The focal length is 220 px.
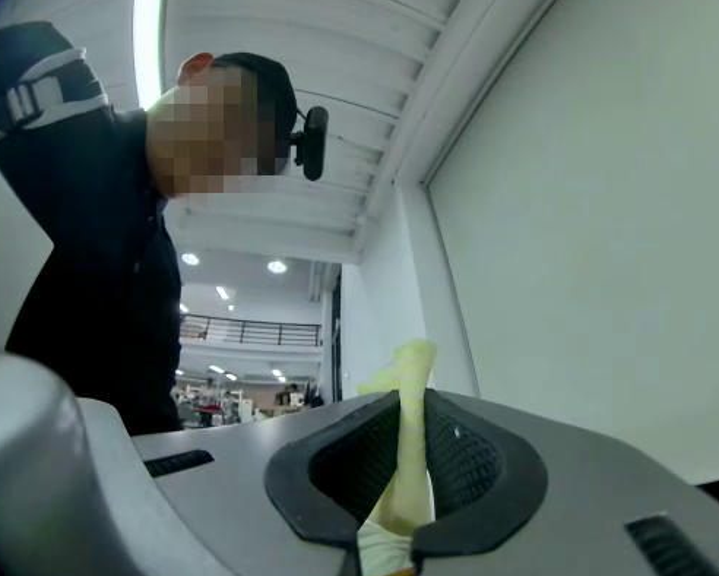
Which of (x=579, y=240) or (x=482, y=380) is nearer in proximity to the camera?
(x=579, y=240)

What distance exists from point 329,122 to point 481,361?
1.83 meters

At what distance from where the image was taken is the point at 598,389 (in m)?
0.34

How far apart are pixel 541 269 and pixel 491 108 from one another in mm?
932

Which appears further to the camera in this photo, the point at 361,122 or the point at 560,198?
the point at 361,122

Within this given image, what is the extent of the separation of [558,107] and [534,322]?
83.0cm

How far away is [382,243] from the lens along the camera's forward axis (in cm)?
173.2

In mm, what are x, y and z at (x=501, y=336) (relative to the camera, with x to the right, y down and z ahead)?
(546, 198, 733)

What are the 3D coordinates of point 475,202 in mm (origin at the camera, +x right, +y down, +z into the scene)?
(563, -434, 952)

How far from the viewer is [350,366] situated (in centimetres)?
254.9

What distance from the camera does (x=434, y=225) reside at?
4.204 feet

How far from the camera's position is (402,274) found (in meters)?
1.26

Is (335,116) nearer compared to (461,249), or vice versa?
(461,249)

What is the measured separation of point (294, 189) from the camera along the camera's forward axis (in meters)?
1.95

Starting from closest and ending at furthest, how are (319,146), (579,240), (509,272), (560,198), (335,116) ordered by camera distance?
(319,146) < (579,240) < (560,198) < (509,272) < (335,116)

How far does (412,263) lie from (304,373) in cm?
682.9

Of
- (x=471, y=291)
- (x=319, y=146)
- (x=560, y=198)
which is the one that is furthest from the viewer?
(x=471, y=291)

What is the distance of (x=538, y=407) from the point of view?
52.8 centimetres

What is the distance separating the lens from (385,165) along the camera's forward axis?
154.8cm

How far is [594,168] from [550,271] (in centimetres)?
36.6

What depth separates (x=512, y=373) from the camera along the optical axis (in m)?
0.66

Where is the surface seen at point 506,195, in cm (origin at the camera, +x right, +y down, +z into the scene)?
(60.2, -40.0, 75.2)

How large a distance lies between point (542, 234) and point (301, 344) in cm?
741.9
